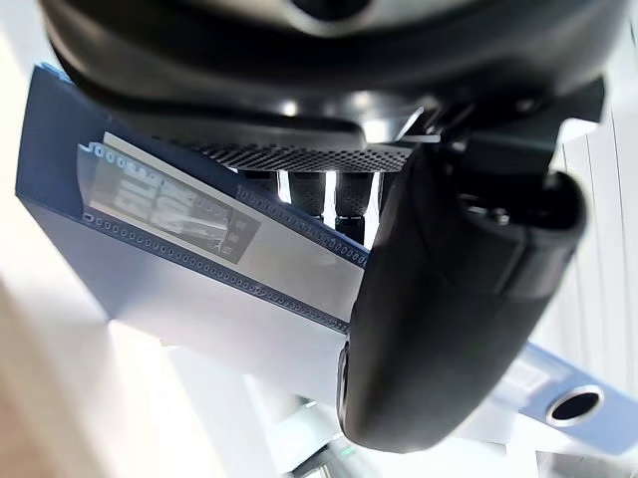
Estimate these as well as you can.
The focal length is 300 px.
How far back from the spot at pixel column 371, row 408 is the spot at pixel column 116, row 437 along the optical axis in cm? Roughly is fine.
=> 9 cm
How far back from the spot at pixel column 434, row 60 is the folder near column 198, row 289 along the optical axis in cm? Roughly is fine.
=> 7 cm
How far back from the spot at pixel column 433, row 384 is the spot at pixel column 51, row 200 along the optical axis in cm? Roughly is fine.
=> 3 cm
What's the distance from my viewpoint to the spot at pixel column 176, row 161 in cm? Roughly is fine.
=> 8 cm
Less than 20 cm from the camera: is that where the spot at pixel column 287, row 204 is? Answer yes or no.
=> yes
